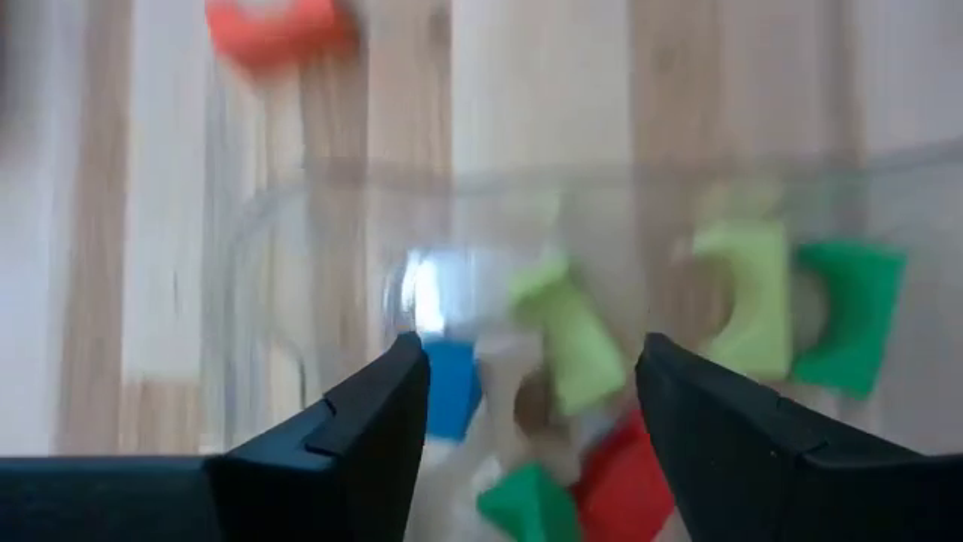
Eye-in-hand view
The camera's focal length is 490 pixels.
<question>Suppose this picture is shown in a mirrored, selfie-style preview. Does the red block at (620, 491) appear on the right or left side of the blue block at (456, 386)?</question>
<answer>left</answer>
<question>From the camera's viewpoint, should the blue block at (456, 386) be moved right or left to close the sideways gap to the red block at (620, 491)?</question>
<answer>right</answer>
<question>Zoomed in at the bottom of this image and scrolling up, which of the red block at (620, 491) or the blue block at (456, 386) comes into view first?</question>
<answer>the red block</answer>
